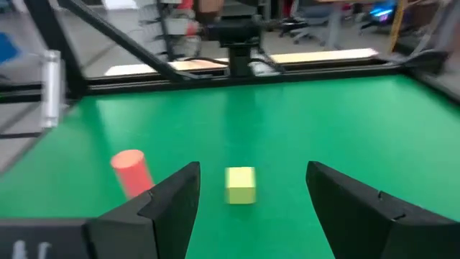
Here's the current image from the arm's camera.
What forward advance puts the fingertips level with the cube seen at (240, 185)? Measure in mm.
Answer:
118
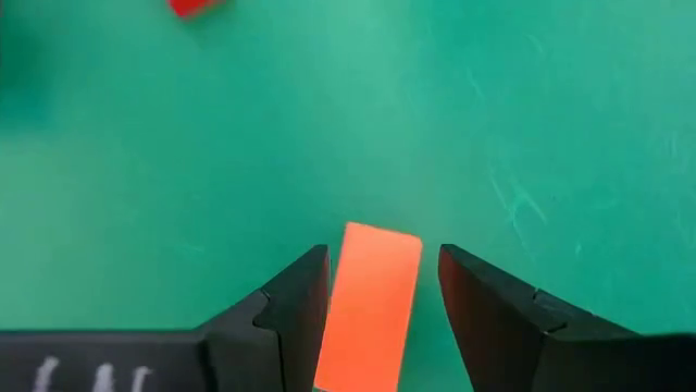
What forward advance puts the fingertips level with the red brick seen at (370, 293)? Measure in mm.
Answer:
16
